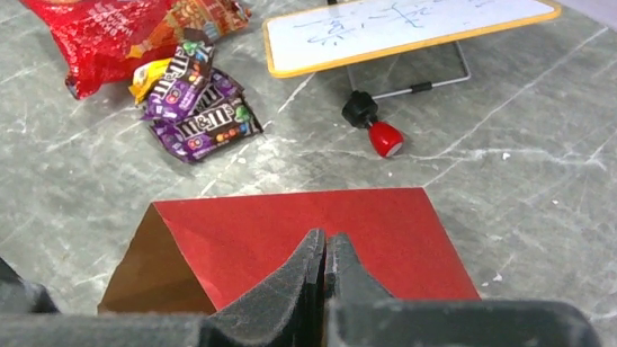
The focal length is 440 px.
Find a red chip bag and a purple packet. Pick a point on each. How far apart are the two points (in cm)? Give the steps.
Red chip bag: pixel (116, 3), depth ≈ 53.4 cm
Purple packet: pixel (173, 96), depth ≈ 51.3 cm
Gap in the image plane ≈ 14.2 cm
Depth gap = 53.4 − 51.3 = 2.1 cm
Total distance = √(gap in the image plane² + depth gap²) = √(14.2² + 2.1²) = 14.4 cm
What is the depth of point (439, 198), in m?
0.510
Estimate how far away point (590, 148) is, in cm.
53.0
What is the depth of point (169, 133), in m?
0.515
